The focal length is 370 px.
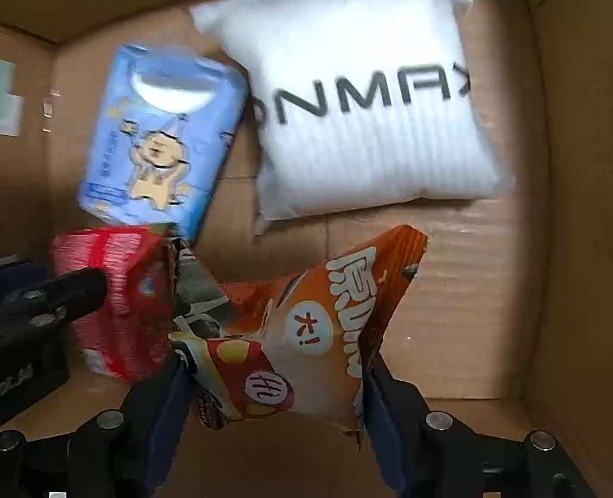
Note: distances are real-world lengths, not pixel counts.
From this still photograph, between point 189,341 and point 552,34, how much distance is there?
9.08 inches

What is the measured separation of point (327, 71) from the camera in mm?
147

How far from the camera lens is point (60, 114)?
215mm

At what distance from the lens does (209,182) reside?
0.192 metres

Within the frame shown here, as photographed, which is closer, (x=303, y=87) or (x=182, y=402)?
(x=182, y=402)

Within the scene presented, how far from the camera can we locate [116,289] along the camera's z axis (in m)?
0.170

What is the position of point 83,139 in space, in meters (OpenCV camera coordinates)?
(-0.153, -0.077, 0.215)

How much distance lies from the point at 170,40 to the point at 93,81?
0.211ft

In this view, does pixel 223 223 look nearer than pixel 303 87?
No

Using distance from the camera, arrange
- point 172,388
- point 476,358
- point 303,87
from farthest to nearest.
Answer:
point 476,358
point 303,87
point 172,388

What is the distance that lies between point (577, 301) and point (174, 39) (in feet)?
0.916

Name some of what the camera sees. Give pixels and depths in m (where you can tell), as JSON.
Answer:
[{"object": "orange snack bag", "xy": [311, 327], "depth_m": 0.090}, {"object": "box walls", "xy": [591, 206]}]

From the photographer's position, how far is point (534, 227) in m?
0.183

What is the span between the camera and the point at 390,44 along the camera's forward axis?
0.463 ft

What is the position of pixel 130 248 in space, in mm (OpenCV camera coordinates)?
(-89, -1, 175)

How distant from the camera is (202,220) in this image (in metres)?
0.211

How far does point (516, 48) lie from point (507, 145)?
6.2 cm

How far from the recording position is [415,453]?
69mm
